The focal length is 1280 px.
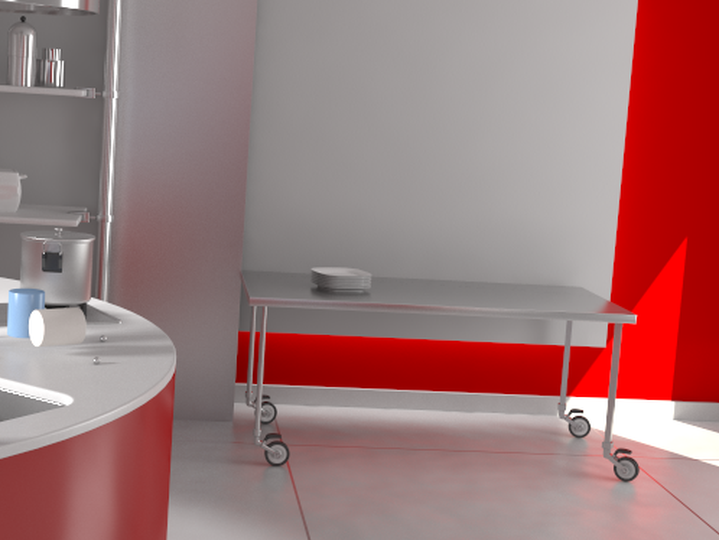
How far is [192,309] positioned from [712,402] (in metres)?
2.64

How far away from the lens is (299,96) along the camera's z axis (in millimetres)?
5606

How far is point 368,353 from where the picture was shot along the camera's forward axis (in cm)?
613

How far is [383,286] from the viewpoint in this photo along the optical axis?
5444 mm

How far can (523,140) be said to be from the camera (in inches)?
227

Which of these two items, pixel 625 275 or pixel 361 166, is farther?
pixel 625 275

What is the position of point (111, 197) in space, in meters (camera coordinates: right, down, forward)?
(-1.02, -0.30, 5.23)

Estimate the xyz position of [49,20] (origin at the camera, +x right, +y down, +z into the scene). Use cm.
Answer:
(-133, -107, 541)

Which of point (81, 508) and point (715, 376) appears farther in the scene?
point (715, 376)

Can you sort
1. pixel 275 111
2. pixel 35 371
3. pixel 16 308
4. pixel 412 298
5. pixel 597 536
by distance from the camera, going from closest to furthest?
1. pixel 35 371
2. pixel 16 308
3. pixel 597 536
4. pixel 412 298
5. pixel 275 111

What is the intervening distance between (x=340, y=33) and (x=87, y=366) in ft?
10.5

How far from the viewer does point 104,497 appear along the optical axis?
2347 millimetres

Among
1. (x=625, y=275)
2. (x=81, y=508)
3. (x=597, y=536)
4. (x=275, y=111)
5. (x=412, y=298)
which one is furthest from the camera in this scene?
(x=625, y=275)

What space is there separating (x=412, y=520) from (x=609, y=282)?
6.11 feet

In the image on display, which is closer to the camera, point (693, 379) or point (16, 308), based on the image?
point (16, 308)

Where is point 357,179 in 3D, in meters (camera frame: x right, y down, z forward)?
(-0.01, -0.40, 5.70)

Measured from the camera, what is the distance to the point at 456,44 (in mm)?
5670

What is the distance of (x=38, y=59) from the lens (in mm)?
5123

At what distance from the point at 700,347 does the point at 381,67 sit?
7.03 ft

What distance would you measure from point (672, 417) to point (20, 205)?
328 centimetres

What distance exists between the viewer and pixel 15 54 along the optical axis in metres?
4.92

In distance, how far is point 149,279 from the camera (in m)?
5.56

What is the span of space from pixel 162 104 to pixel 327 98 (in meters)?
0.72
